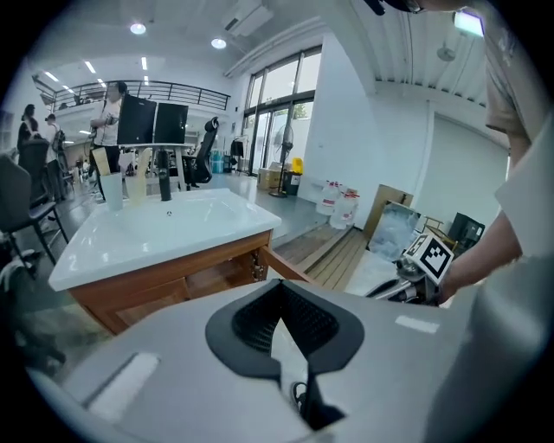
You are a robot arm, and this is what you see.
Is the black office chair seen at (208, 143) more remote from the camera than the spot at pixel (170, 211)?
a. Yes b. No
-> a
Report the depth value at the spot at pixel (281, 102).
a. 3.10 meters b. 1.81 meters
-> a
Could you estimate how far the spot at pixel (224, 136) is from the camera?
a. 47.48 meters b. 10.62 meters c. 22.45 meters d. 5.02 meters
-> d
Along the viewing direction, how far away is the spot at pixel (226, 155)?
a. 2.70 meters b. 4.78 meters
-> b
Need depth of the spot at pixel (213, 283) from the camera.
a. 0.25 meters b. 0.51 meters c. 1.03 meters
-> b
